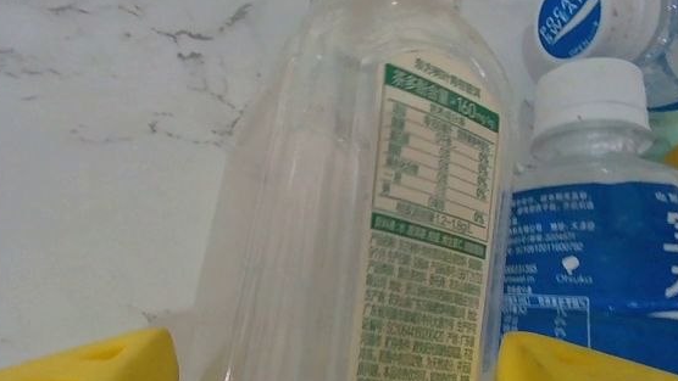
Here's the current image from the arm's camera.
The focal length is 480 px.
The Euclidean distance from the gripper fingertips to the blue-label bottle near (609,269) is 6.2 centimetres.
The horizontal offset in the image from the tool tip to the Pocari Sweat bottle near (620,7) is 8.2 centimetres right.
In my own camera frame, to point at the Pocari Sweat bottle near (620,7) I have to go up.
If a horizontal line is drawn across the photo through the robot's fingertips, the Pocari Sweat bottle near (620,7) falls above it.
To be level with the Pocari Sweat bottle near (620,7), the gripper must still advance 8.1 centimetres.
